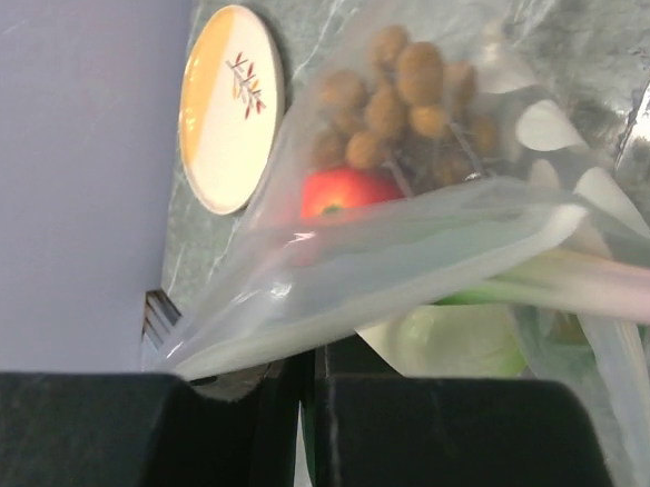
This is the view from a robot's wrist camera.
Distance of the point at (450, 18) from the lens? 26.2 cm
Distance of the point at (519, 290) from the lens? 12.9 cm
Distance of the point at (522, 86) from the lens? 22.9 cm
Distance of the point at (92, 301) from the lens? 63.6 cm
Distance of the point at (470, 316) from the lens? 23.5 cm
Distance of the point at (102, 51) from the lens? 51.7 cm
